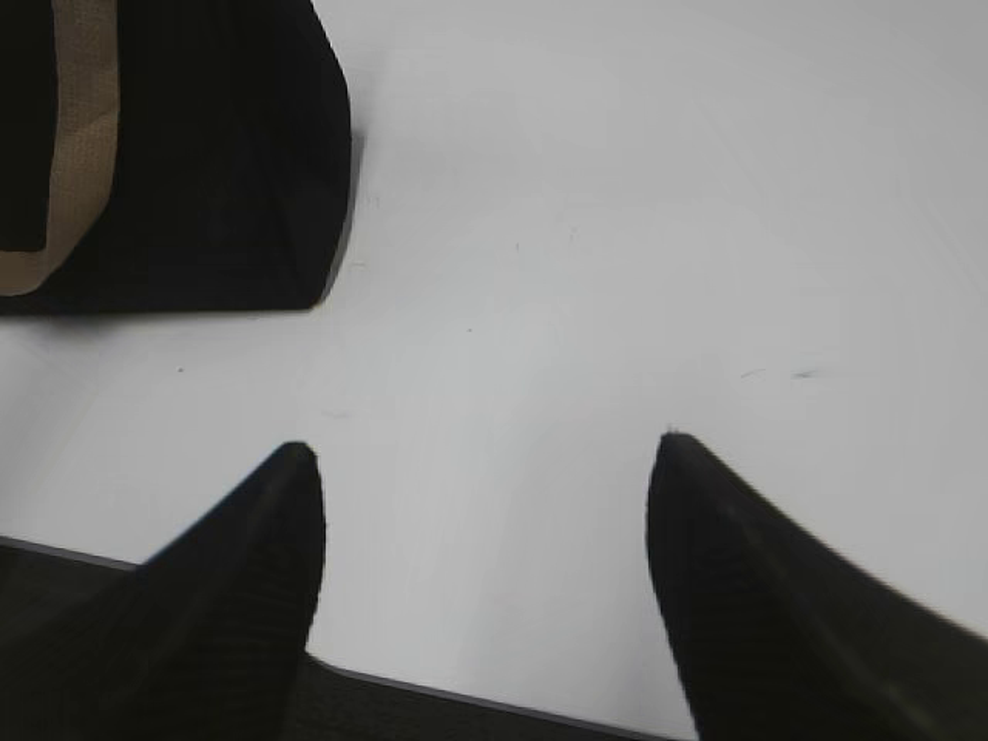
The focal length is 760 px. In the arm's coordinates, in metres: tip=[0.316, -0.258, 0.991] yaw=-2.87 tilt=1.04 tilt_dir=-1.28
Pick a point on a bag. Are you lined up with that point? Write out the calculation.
Bag: pixel (187, 155)
Where the gripper would land if lowered vertically: (499, 733)
Error right in the image: about -0.137 m
Error up in the image: about 0.223 m
Image right, in the arm's axes = (cos(yaw), sin(yaw)) = (cos(-2.87), sin(-2.87)) = (-0.963, -0.268)
Image up, in the arm's axes = (-sin(yaw), cos(yaw)) = (0.268, -0.963)
Move = error right * image right + error up * image up = -0.137 * (-0.963, -0.268) + 0.223 * (0.268, -0.963) = (0.192, -0.178) m
Target = tip + move = (0.316, -0.258) + (0.192, -0.178) = (0.508, -0.436) m
Length of the move = sqrt(0.192^2 + (-0.178)^2) = 0.262 m
Lined up (within 0.02 m)? 0.262 >= 0.02, so no
